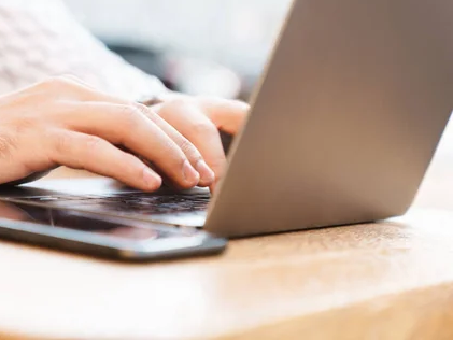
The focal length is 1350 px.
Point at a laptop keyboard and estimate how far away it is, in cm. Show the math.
Location: (143, 203)
Opposite edges: (60, 204), (208, 203)
Apparent span = sqrt((208 - 60)^2 + (204 - 203)^2) = 148 px
Real span: about 8.7 cm
Depth = focal length * real span / apparent span = 1350 * 8.7 / 148 = 79.4 cm
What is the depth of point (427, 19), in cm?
76.8
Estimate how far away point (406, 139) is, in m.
0.82
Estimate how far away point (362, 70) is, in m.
0.74
